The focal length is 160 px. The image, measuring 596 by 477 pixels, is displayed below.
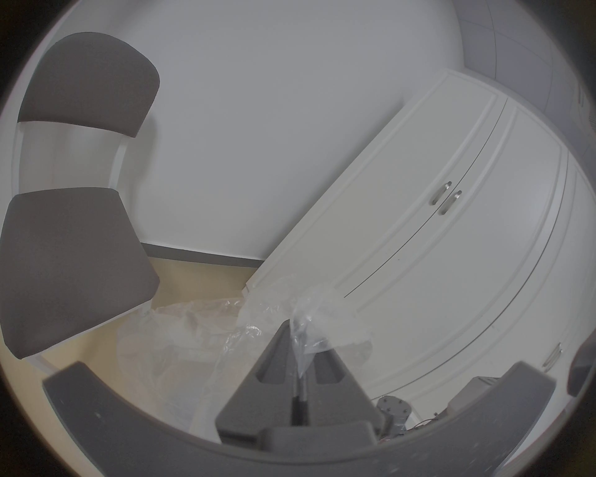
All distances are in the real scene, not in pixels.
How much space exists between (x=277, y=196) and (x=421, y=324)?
84.4cm

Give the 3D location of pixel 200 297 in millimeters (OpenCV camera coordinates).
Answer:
(-506, 302, 734)

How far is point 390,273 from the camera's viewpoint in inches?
19.02

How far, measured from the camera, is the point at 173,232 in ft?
2.156

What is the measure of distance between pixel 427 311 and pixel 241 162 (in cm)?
87.6

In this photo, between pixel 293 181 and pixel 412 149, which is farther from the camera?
pixel 293 181

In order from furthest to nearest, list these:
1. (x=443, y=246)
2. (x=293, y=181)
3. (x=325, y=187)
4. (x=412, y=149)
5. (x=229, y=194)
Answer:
(x=325, y=187) → (x=293, y=181) → (x=229, y=194) → (x=412, y=149) → (x=443, y=246)

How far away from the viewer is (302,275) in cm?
69.4

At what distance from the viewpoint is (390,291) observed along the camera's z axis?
47.2 cm

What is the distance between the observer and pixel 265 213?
0.890 metres

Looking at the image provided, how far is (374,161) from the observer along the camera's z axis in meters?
0.583

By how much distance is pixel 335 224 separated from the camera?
645 millimetres

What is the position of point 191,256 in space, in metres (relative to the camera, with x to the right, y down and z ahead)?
(-0.605, 0.100, 0.819)

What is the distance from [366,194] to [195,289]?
93.4 cm

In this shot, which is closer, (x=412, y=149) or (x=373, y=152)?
(x=412, y=149)

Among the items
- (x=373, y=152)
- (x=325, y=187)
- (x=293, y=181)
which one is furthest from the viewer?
(x=325, y=187)

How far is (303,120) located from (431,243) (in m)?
0.686

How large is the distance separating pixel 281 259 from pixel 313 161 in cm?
53.3

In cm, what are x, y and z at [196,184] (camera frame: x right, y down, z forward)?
(-41.5, -22.5, 57.6)

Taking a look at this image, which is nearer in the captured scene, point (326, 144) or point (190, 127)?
point (190, 127)

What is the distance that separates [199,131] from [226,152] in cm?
13.1

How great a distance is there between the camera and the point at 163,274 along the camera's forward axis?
0.655 metres

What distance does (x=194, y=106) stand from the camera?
1.231ft
